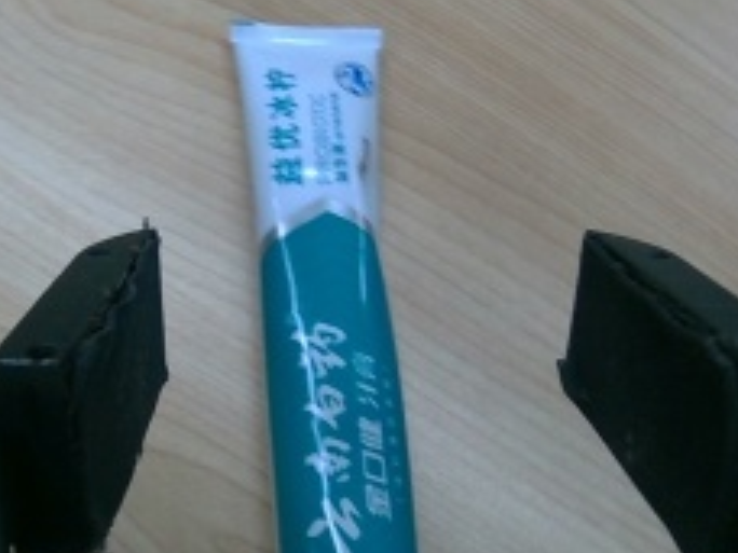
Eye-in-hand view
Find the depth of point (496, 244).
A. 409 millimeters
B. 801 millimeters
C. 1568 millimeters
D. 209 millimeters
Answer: D
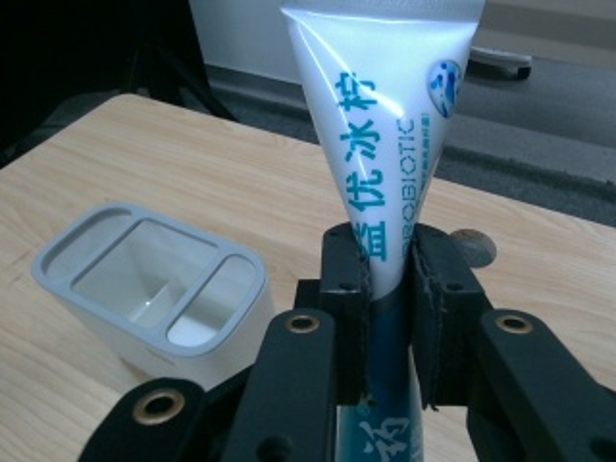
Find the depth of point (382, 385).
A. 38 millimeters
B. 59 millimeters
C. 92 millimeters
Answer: C
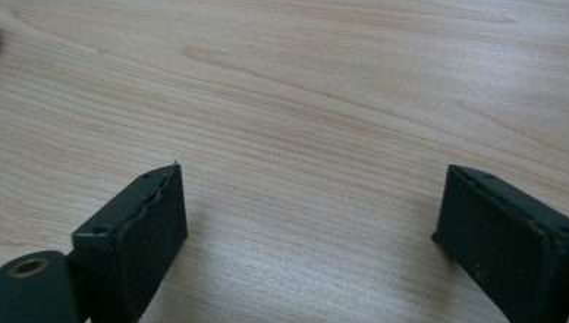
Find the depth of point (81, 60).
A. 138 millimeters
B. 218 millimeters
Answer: A
